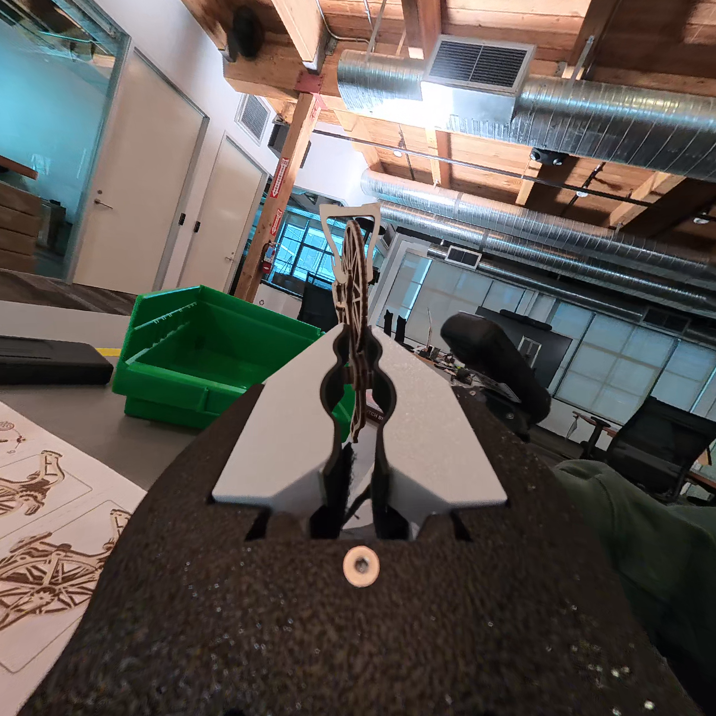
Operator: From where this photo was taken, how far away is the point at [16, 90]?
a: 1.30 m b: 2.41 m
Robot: b
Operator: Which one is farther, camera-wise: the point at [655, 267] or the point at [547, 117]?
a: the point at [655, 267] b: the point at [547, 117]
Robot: a
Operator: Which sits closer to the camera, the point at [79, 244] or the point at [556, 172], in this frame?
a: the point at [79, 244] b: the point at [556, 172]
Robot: a
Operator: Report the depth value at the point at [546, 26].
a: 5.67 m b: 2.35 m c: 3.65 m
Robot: b
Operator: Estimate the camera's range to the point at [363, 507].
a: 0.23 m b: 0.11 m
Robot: a
